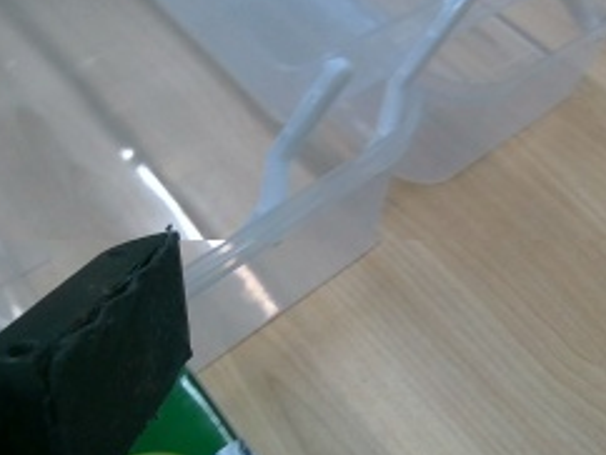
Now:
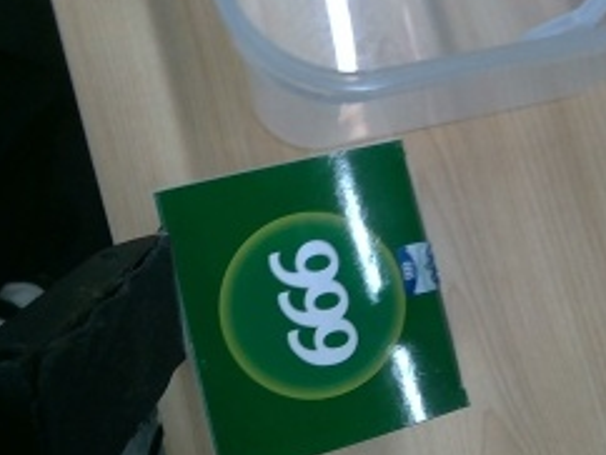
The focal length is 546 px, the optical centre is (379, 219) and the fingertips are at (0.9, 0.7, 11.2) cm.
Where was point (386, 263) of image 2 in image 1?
out of view
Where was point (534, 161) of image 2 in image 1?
[367, 314]
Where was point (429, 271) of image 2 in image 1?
out of view
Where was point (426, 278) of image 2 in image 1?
out of view
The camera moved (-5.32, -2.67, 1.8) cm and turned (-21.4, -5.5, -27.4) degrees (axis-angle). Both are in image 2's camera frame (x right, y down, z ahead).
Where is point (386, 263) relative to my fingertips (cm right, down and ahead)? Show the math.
Match in image 1: out of view, so can't triangulate
Depth ≈ 16.3 cm
Right of the camera = (x - centre x) × depth / focal length = (386 - 379) × 16.3 / 546 = 0.2 cm
Down from the camera = (y - centre y) × depth / focal length = (263 - 219) × 16.3 / 546 = 1.3 cm
Offset = (right, down, depth) - fingertips = (0.2, 1.3, 16.3) - (0.9, 0.7, 11.2) = (-0.7, 0.6, 5.1) cm
Between the fingers? no
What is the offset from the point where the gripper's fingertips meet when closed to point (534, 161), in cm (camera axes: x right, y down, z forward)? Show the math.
Match in image 1: (367, 314)
Lens distortion: small
With the camera's turn undone = (367, 314) rotated by (21.4, 5.5, 27.4) degrees = (424, 111)
Parallax in x = 424 - 534 = -110 px
Pixels from centre = 424 - 379 = 45 px
Depth = (focal length × move right - pixels from centre × move ahead) / parallax = (546 × (-5.32) - 45 × 1.8) / (-110) = (-2904.72 - 81) / (-110) = -2985.72 / (-110) = 27.1 cm
Right of the camera = (x - centre x) × depth / focal length = (534 - 379) × 27.1 / 546 = 7.7 cm
Down from the camera = (y - centre y) × depth / focal length = (161 - 219) × 27.1 / 546 = -2.9 cm
Offset = (right, down, depth) - fingertips = (7.7, -2.9, 27.1) - (0.9, 0.7, 11.2) = (6.8, -3.6, 15.9) cm
Between the fingers? no
